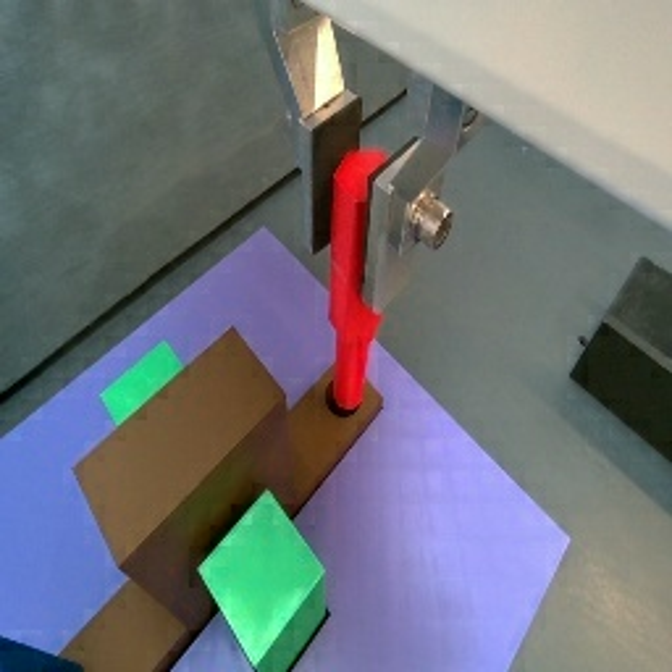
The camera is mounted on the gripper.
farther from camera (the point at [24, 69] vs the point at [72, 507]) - the point at [24, 69]
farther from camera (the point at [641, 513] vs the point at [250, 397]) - the point at [641, 513]
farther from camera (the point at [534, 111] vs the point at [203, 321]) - the point at [203, 321]
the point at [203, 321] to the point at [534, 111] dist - 21.9 cm
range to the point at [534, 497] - 25.7 cm
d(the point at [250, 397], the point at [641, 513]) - 25.9 cm
